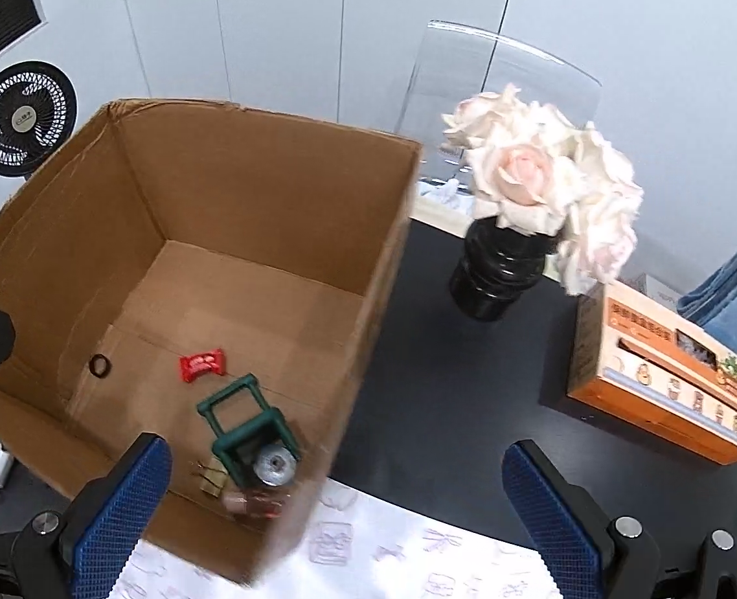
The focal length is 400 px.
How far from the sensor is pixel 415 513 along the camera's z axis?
335mm

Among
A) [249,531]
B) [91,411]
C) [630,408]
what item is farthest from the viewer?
[630,408]

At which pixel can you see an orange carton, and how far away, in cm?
(664, 376), 36.0 cm

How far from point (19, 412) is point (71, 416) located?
12.5cm

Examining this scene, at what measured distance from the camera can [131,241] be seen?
38.8 cm

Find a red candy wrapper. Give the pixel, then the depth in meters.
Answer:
[201, 364], 0.360 meters

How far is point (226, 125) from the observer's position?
0.282m

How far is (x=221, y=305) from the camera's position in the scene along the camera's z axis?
41.0 centimetres

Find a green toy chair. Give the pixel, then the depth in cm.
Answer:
(246, 427), 28.9 cm

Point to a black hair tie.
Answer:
[98, 366]

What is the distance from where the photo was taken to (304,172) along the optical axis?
0.997ft

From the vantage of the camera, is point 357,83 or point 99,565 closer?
point 99,565

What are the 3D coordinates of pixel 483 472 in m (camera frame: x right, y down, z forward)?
(0.118, 0.169, 0.361)

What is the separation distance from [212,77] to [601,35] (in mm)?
1247

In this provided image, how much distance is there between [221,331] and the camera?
39.5cm

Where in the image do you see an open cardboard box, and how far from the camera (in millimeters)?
[29, 252], 249 millimeters

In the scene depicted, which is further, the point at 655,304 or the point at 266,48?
the point at 266,48

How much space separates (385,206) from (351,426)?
207 mm

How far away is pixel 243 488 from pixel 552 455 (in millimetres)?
314

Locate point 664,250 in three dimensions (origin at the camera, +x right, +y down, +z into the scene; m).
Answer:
(1.042, -0.190, 1.113)

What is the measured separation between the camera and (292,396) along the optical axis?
369 mm

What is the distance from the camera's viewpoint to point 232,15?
973mm
